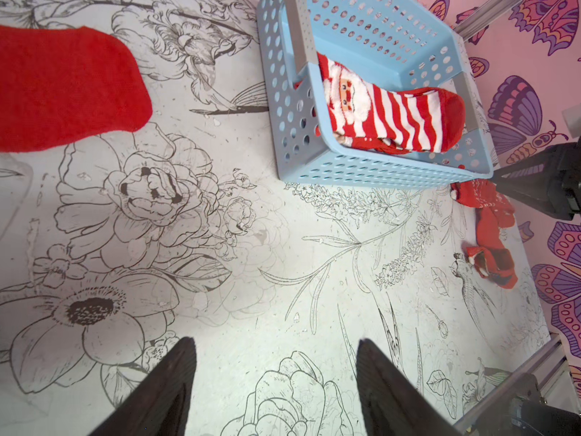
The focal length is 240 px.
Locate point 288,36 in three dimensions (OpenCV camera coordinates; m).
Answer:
(-0.003, -0.154, 0.219)

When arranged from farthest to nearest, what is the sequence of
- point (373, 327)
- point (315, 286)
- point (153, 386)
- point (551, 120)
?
point (551, 120) > point (373, 327) > point (315, 286) > point (153, 386)

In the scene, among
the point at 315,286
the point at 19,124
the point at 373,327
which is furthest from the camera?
the point at 373,327

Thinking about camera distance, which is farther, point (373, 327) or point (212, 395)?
point (373, 327)

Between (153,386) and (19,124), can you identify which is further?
(19,124)

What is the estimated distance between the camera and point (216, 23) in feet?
0.792

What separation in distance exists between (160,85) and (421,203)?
0.367 meters

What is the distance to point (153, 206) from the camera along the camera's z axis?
17.6 cm

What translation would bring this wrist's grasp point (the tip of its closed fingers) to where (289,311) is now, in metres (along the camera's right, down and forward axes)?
(0.004, 0.029, 0.123)

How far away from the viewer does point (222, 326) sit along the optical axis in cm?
18.5

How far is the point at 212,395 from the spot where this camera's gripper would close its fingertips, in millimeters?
114

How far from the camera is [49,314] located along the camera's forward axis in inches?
5.29

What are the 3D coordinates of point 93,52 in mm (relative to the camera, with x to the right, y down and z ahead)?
(-144, -113, 168)

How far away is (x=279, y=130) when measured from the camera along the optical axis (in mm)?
232

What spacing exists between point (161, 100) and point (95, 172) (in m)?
0.075

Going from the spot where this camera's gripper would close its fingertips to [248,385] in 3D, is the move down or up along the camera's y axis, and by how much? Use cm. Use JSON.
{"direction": "down", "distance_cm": 7.0}

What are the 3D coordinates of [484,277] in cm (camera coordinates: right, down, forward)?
(33.1, 9.4, 43.7)

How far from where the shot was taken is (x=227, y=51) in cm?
24.1

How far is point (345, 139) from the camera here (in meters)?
0.267

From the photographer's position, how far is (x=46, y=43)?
155mm

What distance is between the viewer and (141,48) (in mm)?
195

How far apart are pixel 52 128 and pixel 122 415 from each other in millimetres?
175

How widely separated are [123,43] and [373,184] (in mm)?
274

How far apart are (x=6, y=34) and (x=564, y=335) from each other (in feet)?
3.036

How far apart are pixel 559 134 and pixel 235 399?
2.576 ft

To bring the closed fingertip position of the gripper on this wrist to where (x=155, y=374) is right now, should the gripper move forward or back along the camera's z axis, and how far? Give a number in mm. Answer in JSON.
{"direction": "back", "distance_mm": 23}

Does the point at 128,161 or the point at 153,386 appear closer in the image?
the point at 153,386
